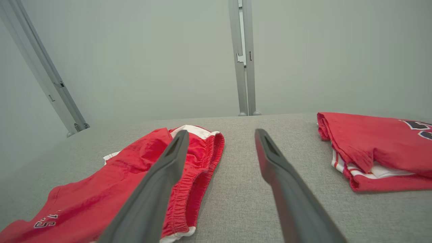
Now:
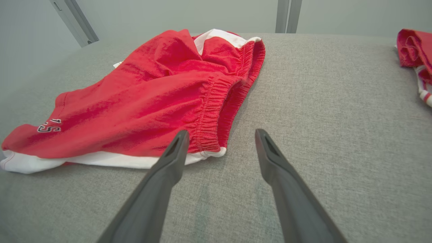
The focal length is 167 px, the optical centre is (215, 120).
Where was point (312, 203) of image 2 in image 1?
on the gripper
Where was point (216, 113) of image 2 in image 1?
[184, 202]
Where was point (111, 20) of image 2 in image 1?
[100, 106]
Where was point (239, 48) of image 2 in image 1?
[204, 139]
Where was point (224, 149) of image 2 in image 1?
[193, 228]
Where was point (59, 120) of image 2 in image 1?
[56, 216]
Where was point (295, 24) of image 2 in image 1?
[253, 103]
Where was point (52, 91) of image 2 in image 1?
[43, 184]
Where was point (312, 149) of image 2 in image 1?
[260, 218]
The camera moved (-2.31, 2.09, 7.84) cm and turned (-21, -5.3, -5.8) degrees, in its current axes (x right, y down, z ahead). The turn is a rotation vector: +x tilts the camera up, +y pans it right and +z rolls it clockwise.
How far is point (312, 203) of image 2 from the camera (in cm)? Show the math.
Match in image 1: it moves with the camera, so can't triangulate
Estimated depth: about 6.3 cm
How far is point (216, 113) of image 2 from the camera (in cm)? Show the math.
Match in image 1: (184, 202)
Lens distortion: small
Without the rotation = (184, 202) rotated by (21, 5.3, 5.8) degrees = (198, 132)
Disparity in y = 132 - 113 = 19 px
Pixels from centre = 132 - 120 = 12 px
Depth = (focal length * move down - pixels from centre * move ahead) / disparity = (167 * 2.09 - 12 * 7.84) / 19 = (349.03 - 94.08) / 19 = 254.95 / 19 = 13.4 cm
